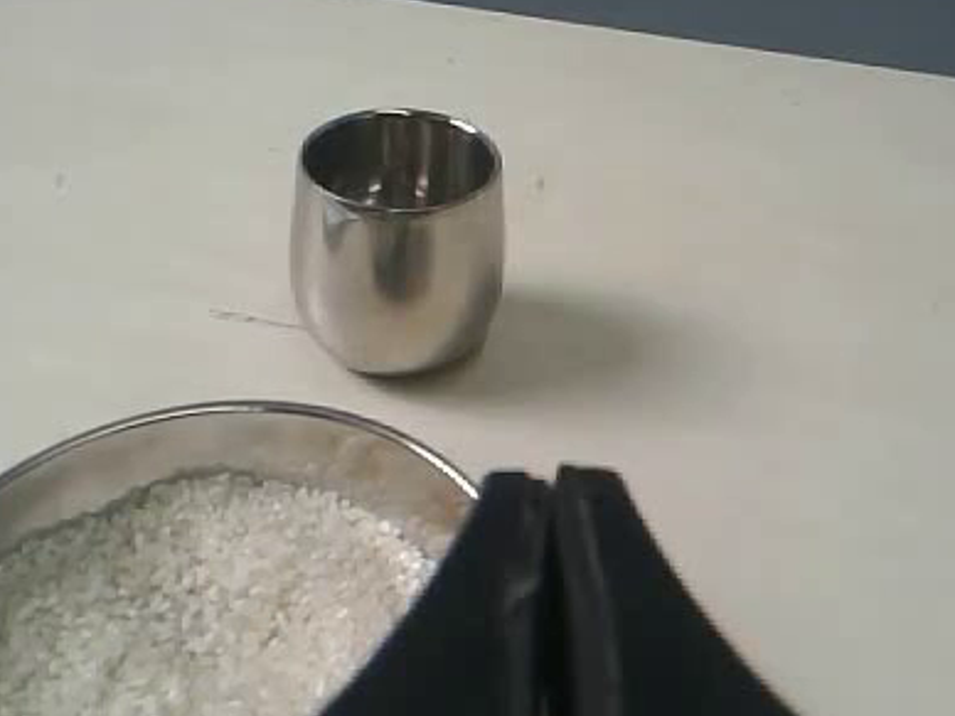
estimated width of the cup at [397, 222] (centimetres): 7
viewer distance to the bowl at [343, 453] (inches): 12
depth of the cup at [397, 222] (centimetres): 37
